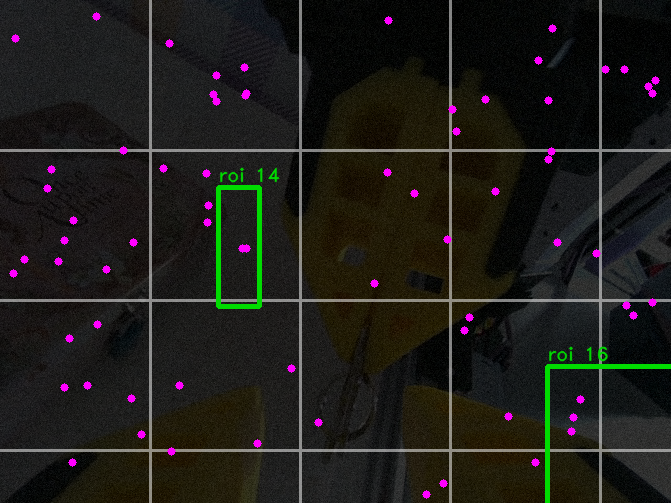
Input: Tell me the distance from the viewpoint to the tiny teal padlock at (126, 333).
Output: 30.3 cm.
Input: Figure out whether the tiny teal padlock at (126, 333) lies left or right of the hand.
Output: Left.
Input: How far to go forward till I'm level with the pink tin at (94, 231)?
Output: 20.6 cm.
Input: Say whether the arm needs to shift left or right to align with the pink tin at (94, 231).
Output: Left.
